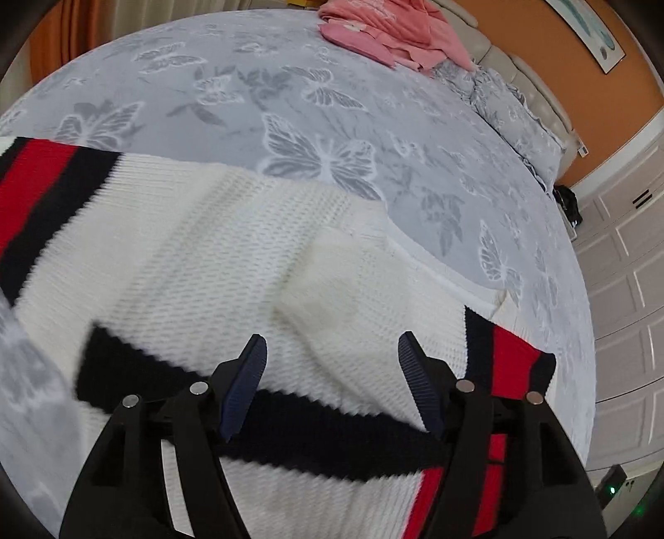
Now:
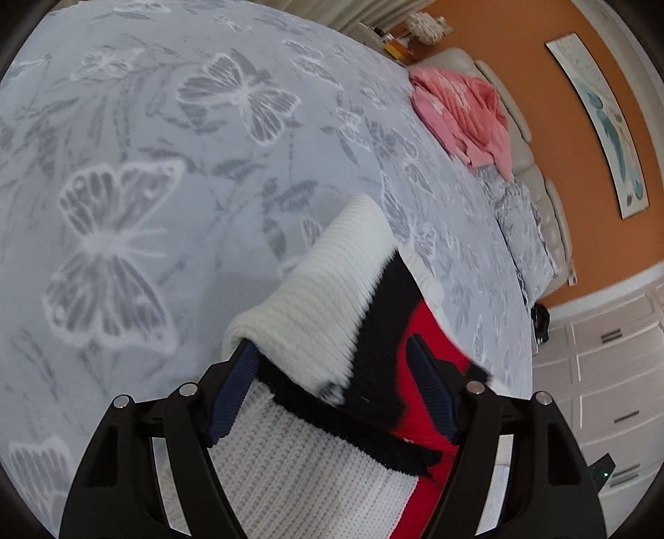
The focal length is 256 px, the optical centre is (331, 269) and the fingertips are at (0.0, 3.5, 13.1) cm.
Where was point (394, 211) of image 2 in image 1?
[288, 147]
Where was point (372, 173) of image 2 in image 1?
[247, 122]
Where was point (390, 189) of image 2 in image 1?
[280, 126]
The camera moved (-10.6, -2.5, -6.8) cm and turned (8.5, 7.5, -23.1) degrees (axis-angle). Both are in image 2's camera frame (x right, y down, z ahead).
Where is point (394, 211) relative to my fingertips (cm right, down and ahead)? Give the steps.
Match in image 1: (288, 147)
Lens distortion: small
With the camera's turn undone = (288, 147) rotated by (-8.5, -7.5, 23.1) degrees = (300, 175)
Shift in x = 300 - 394 = -94 px
Pixels from centre = 300 - 331 = -31 px
Depth = (focal length * move right - pixels from centre * move ahead) / shift = (256 * (-10.6) - (-31) * (-6.8)) / (-94) = (-2713.6 - 210.8) / (-94) = -2924.4 / (-94) = 31.1 cm
Right of the camera: about 7.9 cm
Down from the camera: about -7.4 cm
Offset = (right, down, depth) - fingertips = (7.9, -7.4, 31.1) - (0.0, 3.5, 13.1) = (7.9, -10.9, 18.0) cm
If I closed now, would that point be between the fingertips? no
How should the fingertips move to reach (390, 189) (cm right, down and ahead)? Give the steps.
Match in image 1: (280, 126)
Lens distortion: significant, but it mostly cancels in the depth
With the camera's turn undone = (280, 126) rotated by (-8.5, -7.5, 23.1) degrees = (301, 155)
Shift in x = 301 - 390 = -89 px
Pixels from centre = 301 - 331 = -30 px
Depth = (focal length * move right - pixels from centre * move ahead) / shift = (256 * (-10.6) - (-30) * (-6.8)) / (-89) = (-2713.6 - 204) / (-89) = -2917.6 / (-89) = 32.8 cm
Right of the camera: about 8.0 cm
Down from the camera: about -10.8 cm
Offset = (right, down, depth) - fingertips = (8.0, -10.8, 32.8) - (0.0, 3.5, 13.1) = (8.0, -14.3, 19.7) cm
If I closed now, would that point be between the fingertips? no
